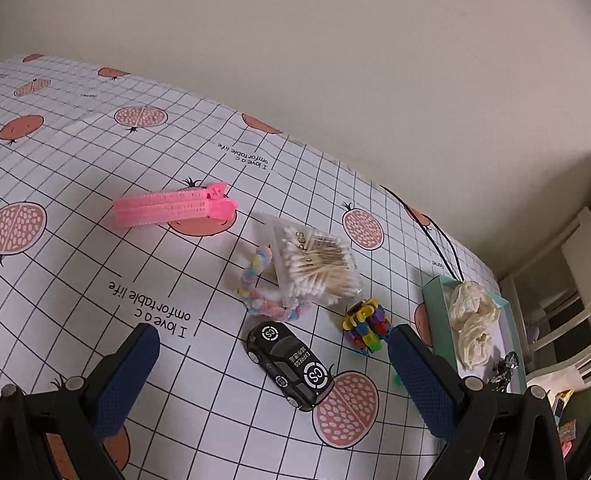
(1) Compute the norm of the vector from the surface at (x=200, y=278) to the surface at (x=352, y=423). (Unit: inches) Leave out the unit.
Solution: 6.6
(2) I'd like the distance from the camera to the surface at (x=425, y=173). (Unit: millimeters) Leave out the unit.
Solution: 426
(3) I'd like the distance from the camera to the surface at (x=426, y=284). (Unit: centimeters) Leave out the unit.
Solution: 30.6
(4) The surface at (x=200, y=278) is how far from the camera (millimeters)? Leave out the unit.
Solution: 198
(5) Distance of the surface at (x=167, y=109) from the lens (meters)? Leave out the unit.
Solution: 0.312
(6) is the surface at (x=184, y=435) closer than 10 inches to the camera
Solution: yes
